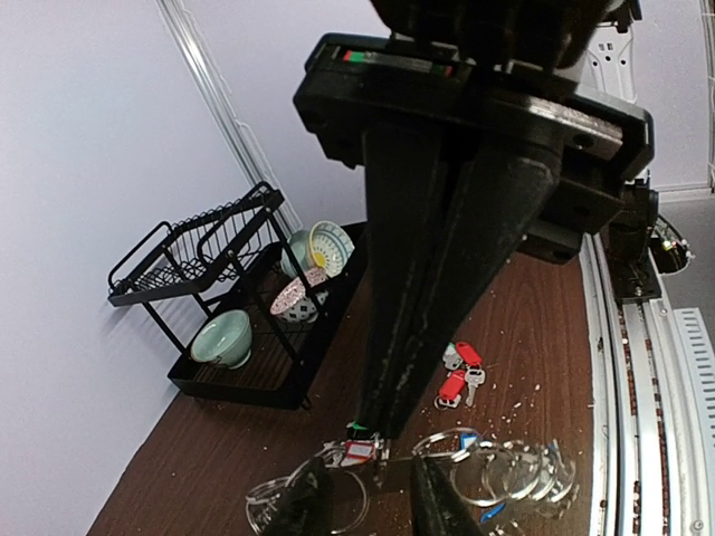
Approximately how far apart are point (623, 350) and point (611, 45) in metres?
0.356

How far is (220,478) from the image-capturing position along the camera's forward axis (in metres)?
0.452

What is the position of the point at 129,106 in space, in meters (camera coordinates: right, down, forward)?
(-0.481, -0.346, 0.596)

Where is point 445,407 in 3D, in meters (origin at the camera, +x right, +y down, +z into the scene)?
(0.092, 0.154, 0.429)

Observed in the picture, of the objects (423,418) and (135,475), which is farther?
(135,475)

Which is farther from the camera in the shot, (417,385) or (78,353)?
(78,353)

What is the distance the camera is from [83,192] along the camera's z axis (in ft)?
1.713

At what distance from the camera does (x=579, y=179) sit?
0.304ft

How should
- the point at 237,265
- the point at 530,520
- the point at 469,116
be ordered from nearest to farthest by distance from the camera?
the point at 469,116
the point at 530,520
the point at 237,265

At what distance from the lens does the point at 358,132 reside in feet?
0.323

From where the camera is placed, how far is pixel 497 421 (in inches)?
15.16

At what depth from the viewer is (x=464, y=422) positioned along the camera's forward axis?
1.317 feet

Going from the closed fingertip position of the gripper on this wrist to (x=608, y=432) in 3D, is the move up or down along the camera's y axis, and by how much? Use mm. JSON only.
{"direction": "down", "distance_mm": 108}

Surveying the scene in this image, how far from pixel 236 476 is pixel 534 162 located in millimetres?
525

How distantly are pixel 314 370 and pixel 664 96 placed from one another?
0.760m

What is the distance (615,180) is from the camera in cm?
9.0

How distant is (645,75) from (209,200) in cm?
91.0

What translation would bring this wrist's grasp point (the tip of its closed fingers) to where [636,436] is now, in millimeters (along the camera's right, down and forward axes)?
(276, 110, 205)

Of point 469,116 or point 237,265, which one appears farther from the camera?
point 237,265

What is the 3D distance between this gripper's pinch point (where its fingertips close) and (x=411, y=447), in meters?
0.341

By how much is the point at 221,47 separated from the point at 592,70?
0.755 meters

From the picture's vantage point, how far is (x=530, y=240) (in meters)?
0.120

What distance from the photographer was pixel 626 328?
15.86 inches

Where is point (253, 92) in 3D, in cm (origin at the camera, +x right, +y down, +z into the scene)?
(-26.4, -42.8, 76.3)

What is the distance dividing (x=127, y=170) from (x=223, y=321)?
352 mm

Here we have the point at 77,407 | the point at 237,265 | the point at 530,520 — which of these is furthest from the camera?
the point at 77,407

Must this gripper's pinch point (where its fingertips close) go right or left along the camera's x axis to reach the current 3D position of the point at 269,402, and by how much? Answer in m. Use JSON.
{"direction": "left", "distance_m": 0.138}
